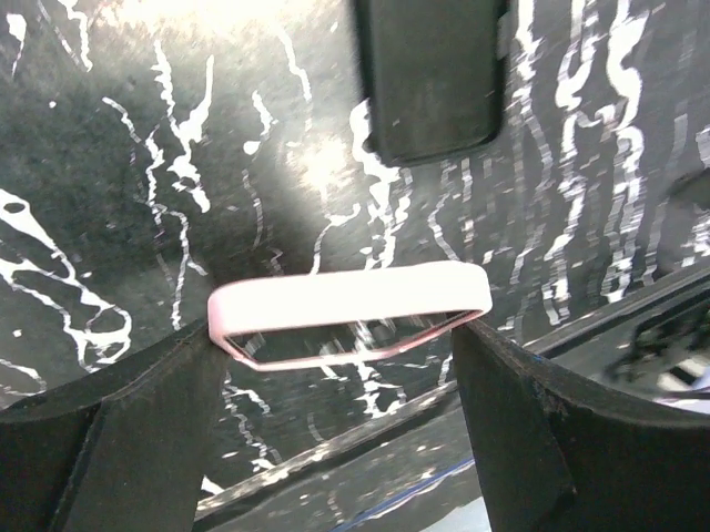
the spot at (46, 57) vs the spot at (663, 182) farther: the spot at (663, 182)
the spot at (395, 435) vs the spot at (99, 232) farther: the spot at (99, 232)
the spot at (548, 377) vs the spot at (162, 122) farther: the spot at (162, 122)
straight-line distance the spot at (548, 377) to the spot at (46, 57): 19 cm
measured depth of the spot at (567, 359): 36 cm
